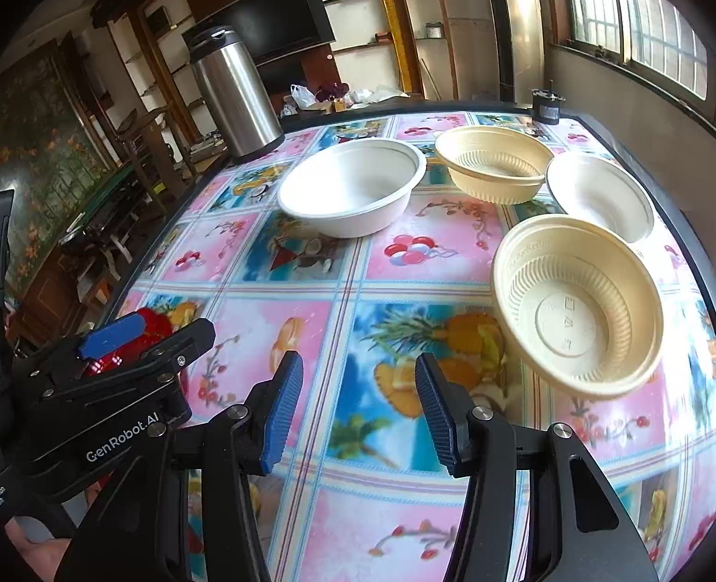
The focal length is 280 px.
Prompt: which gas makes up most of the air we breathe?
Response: nitrogen

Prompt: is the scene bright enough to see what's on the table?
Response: yes, it's well lit, with daylight coming in from the window on the right.

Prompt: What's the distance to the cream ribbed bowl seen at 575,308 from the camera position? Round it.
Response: The cream ribbed bowl seen at 575,308 lies at roughly 0.18 m from the camera.

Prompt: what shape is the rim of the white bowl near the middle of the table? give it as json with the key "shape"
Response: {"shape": "round"}

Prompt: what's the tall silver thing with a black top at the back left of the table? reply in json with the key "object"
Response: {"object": "thermos flask"}

